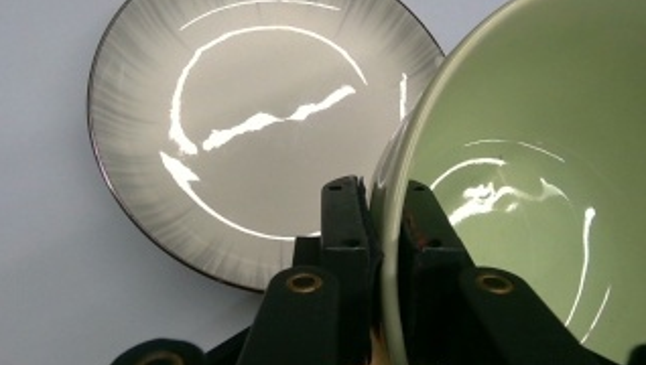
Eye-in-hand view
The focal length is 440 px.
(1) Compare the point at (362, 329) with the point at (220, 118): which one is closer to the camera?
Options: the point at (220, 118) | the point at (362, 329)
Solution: the point at (362, 329)
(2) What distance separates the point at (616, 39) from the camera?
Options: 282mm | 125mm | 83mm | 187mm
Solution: 125mm
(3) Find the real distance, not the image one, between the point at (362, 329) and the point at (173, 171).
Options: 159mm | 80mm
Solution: 159mm
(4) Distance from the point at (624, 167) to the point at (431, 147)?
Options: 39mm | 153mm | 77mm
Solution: 77mm
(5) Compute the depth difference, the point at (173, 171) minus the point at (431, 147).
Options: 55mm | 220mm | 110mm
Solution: 55mm
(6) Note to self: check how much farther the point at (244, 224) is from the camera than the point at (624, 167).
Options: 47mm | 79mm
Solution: 47mm
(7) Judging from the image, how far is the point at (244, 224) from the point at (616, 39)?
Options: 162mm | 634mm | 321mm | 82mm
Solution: 162mm
